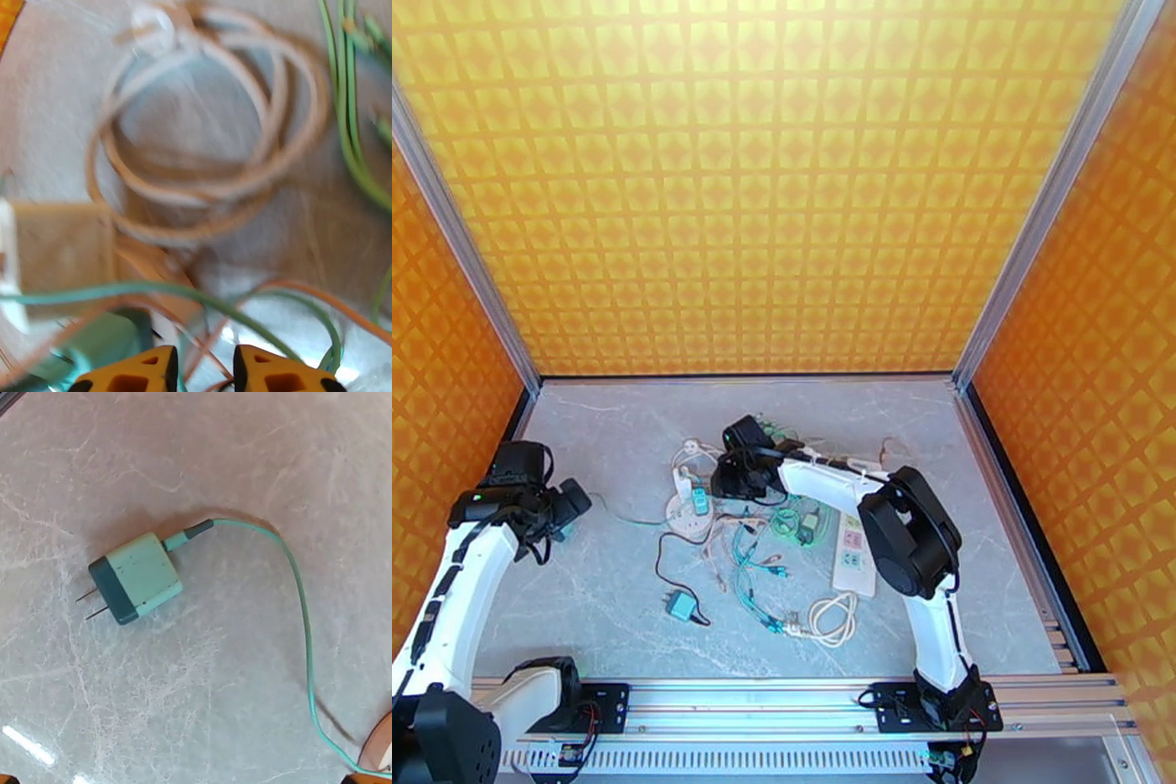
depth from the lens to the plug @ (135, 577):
20.5 cm
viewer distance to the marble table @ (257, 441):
25.6 cm
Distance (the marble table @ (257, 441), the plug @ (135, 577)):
14.2 cm
